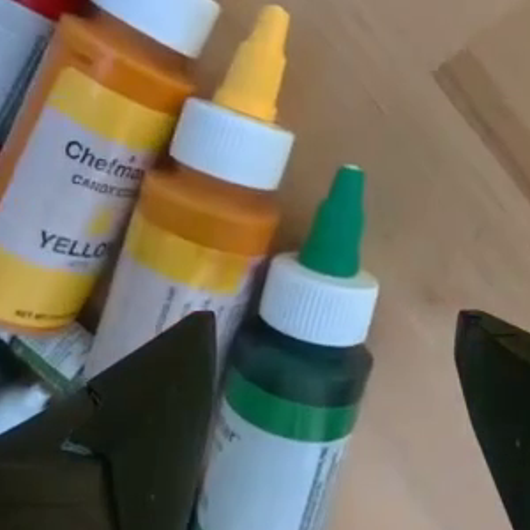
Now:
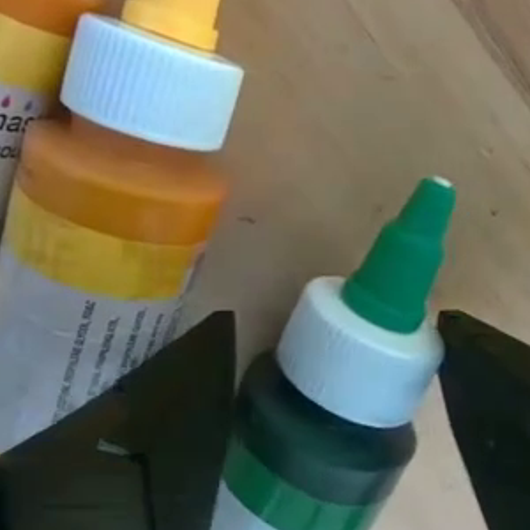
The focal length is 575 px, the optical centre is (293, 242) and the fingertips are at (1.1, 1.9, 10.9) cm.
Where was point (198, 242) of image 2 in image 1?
[256, 255]
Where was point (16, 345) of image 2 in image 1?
[130, 325]
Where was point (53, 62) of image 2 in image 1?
[163, 132]
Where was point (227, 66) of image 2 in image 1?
[282, 132]
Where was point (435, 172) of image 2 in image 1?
[431, 209]
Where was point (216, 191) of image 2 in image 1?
[271, 218]
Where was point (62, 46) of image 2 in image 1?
[169, 121]
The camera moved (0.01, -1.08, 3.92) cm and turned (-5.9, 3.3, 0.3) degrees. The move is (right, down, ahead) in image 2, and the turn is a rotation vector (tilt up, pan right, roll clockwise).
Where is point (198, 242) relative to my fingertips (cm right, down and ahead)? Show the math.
Match in image 1: (256, 255)
Lens distortion: small
With the camera's turn undone = (256, 255) rotated by (5.9, -3.3, -0.3) degrees = (222, 196)
Shift in y = 196 - 242 = -46 px
Pixels from centre = 196 - 242 = -46 px
Depth = (focal length · move down - pixels from centre · move ahead) / shift = (575 · (-1.08) - (-46) · 3.92) / (-46) = (-621 - (-180.32)) / (-46) = -440.68 / (-46) = 9.6 cm
Right of the camera = (x - centre x) · depth / focal length = (198 - 293) · 9.6 / 575 = -1.6 cm
Down from the camera = (y - centre y) · depth / focal length = (242 - 242) · 9.6 / 575 = 0.0 cm
From the fingertips = (right, down, depth) - fingertips = (-1.6, 0.0, 9.6) - (1.1, 1.9, 10.9) = (-2.7, -1.9, -1.3) cm
Between the fingers? no
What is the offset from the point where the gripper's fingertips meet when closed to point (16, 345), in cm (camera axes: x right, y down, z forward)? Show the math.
Match in image 1: (130, 325)
Lens distortion: small
With the camera's turn undone = (130, 325) rotated by (5.9, -3.3, -0.3) degrees = (96, 267)
Shift in x = 96 - 16 = 80 px
Pixels from centre = 96 - 293 = -197 px
Depth = (focal length · move right - pixels from centre · move ahead) / shift = (575 · 0.01 - (-197) · 3.92) / 80 = (5.75 - (-772.24)) / 80 = 777.99 / 80 = 9.7 cm
Right of the camera = (x - centre x) · depth / focal length = (16 - 293) · 9.7 / 575 = -4.7 cm
Down from the camera = (y - centre y) · depth / focal length = (345 - 242) · 9.7 / 575 = 1.7 cm
From the fingertips = (right, down, depth) - fingertips = (-4.7, 1.7, 9.7) - (1.1, 1.9, 10.9) = (-5.8, -0.2, -1.2) cm
Between the fingers? no
